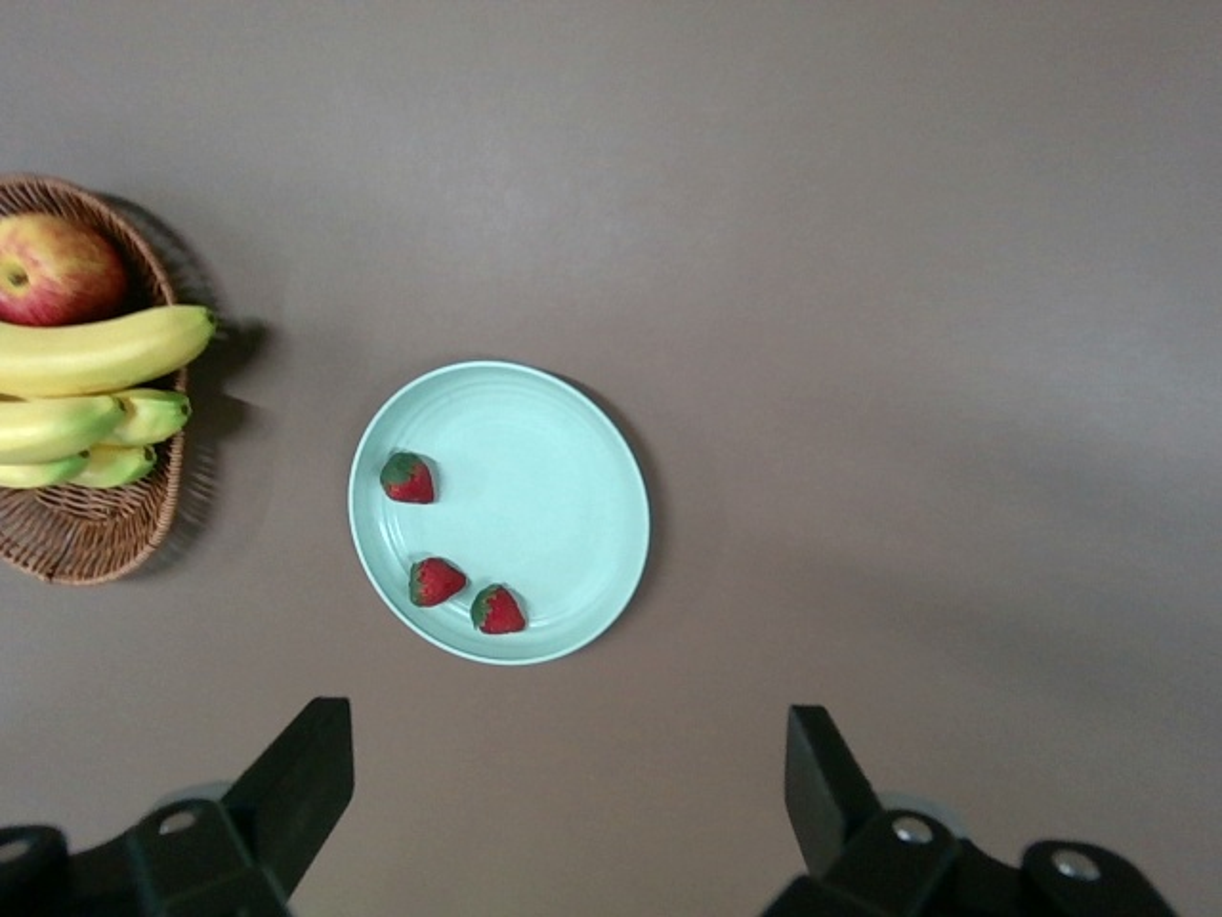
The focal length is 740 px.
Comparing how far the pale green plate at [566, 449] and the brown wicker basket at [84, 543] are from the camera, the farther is the brown wicker basket.
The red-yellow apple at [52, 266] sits 43.6 cm from the camera.
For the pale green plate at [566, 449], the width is 19.9 cm.
